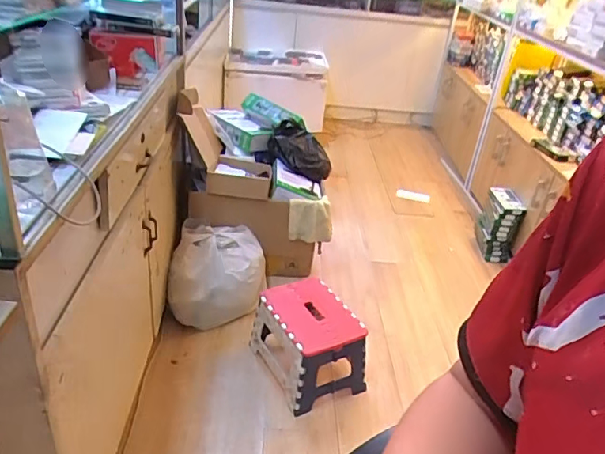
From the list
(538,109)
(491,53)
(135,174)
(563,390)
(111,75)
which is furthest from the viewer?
(491,53)

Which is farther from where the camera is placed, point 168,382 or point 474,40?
point 474,40

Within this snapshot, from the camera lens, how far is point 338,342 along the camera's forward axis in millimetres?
1291

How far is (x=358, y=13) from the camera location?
2.719 metres

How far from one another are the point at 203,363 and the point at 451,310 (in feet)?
2.914

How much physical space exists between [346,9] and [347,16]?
1.38 inches

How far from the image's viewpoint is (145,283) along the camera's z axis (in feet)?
4.453

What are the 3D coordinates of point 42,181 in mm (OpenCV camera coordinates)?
(-372, -65, 721)

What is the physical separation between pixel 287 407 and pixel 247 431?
0.134 m

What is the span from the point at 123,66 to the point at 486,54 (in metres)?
1.830

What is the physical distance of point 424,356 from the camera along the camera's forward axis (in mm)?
1644

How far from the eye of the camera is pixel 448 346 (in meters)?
1.708

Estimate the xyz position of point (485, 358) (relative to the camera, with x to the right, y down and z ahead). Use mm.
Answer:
(143, 102, 392)

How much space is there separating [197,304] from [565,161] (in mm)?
1328

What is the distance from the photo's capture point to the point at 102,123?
100.2 cm

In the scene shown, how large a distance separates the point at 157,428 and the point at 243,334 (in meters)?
0.412

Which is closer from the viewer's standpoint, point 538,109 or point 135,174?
point 135,174

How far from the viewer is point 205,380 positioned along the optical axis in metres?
1.402

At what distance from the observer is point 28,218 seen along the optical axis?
70.5 cm

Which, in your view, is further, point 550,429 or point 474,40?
point 474,40

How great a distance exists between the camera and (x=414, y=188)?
2.507 metres

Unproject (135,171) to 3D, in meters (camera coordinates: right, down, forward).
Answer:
(-0.385, -0.129, 1.163)

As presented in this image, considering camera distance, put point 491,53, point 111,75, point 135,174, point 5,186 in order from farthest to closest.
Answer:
point 491,53 > point 111,75 > point 135,174 > point 5,186
